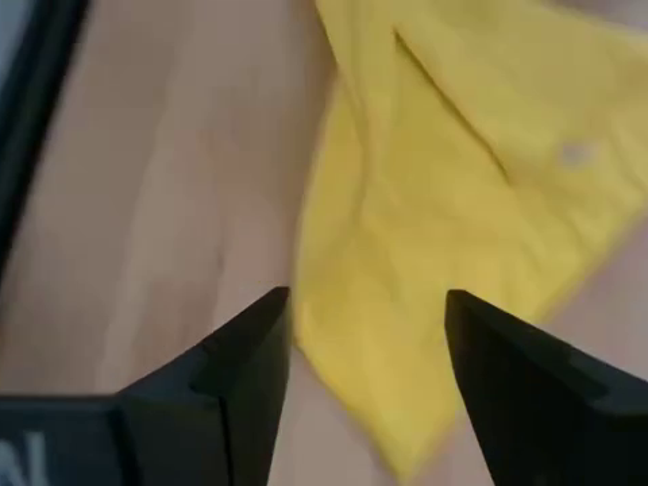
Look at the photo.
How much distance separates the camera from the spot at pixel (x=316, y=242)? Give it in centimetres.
24.7 cm.

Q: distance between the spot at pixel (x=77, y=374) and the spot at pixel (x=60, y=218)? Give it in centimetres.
7.5 cm.

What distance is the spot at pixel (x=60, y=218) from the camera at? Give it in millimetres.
212 mm.

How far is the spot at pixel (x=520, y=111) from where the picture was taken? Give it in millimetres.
317 mm.

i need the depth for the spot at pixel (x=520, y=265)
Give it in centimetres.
28.5 cm.

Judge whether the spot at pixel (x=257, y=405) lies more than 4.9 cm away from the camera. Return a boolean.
True

